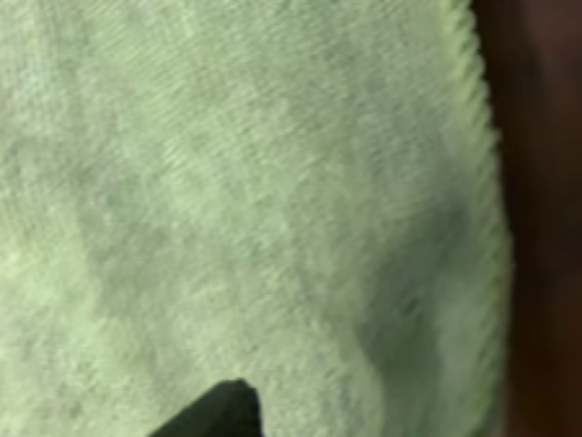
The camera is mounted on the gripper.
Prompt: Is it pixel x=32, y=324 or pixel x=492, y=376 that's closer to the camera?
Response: Pixel x=492, y=376

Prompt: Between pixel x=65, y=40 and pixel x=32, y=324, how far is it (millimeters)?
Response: Approximately 46 mm

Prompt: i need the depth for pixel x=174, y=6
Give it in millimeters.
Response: Approximately 128 mm

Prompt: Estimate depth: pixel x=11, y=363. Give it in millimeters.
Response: Approximately 152 mm

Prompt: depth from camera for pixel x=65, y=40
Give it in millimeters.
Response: Approximately 141 mm

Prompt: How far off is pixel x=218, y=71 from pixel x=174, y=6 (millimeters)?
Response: Approximately 12 mm

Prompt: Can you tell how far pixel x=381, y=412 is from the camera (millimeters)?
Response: Approximately 114 mm

